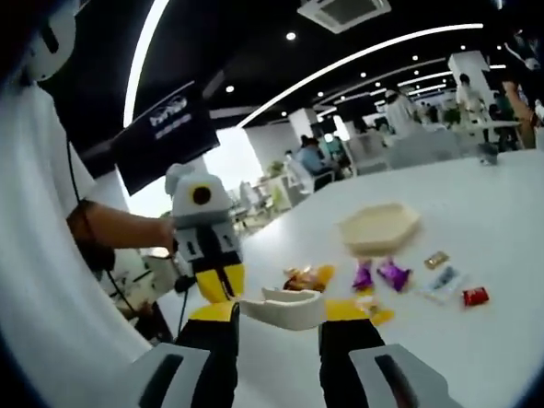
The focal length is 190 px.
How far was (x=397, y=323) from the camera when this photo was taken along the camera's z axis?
180 millimetres

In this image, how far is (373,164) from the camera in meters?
1.92

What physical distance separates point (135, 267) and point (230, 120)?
4468mm

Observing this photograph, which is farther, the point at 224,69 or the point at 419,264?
the point at 224,69

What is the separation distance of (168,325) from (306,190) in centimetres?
250.6

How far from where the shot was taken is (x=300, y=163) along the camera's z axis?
255.7 cm

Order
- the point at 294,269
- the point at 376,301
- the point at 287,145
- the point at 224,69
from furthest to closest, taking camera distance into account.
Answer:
1. the point at 287,145
2. the point at 224,69
3. the point at 294,269
4. the point at 376,301

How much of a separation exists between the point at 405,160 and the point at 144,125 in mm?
1442

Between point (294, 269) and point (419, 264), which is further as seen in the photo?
point (294, 269)

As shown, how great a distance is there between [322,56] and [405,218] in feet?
13.60

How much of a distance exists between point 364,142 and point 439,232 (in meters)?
1.98

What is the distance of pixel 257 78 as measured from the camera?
3.54 m

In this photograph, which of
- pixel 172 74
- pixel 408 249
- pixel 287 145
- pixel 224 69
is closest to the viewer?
pixel 408 249

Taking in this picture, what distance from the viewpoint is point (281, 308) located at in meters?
0.08

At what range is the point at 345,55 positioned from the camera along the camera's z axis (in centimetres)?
304.9

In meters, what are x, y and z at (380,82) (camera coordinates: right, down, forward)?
(3.296, -3.824, 4.476)

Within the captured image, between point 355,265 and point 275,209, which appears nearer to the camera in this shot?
point 355,265

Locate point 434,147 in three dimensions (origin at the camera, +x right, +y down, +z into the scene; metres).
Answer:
(0.976, -0.354, 0.834)

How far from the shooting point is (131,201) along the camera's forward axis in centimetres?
345.9

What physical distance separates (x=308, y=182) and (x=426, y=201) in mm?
2145

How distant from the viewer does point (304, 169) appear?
254.7 centimetres

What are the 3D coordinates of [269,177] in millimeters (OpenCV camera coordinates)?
(-67, -631, 4587)

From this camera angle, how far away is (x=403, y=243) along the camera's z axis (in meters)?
0.34
